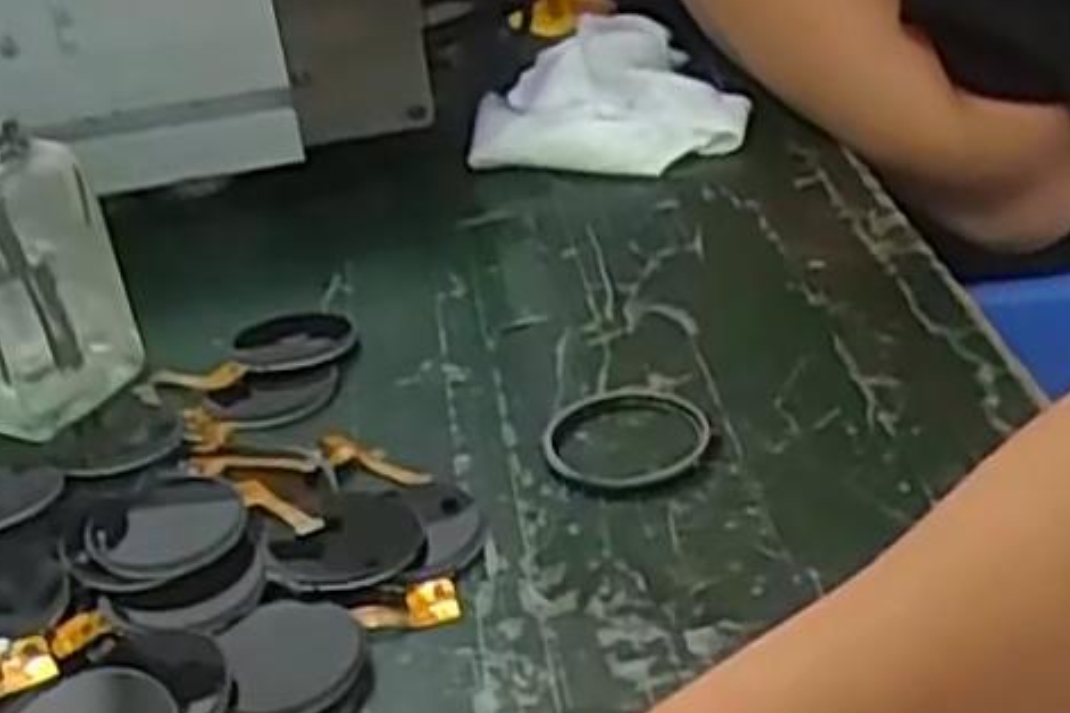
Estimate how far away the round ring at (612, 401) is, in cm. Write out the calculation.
Endpoints: (543, 455), (711, 425)
Real size ≈ 4.8 cm
Apparent size = √((711 - 543)² + (455 - 425)²) = 171 px
Focal length ≈ 1510 px
Distance from the camera = focal length × real size / apparent size = 1510 × 4.8 / 171 = 42.4 cm
